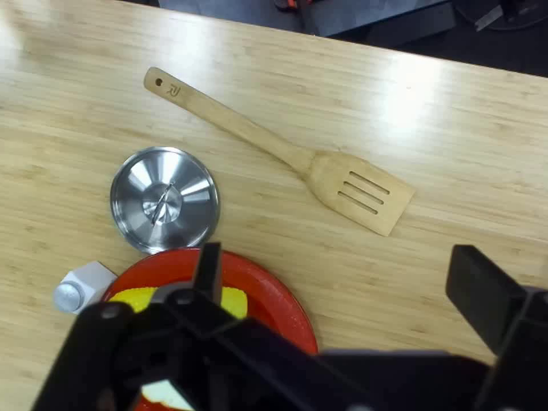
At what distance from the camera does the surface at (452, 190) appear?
43.0cm

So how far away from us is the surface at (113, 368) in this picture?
9.0cm

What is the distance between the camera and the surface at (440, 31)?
117.2cm

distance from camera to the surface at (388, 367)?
9.3cm

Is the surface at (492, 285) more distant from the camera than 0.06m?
yes

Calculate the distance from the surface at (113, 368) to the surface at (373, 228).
37.4cm

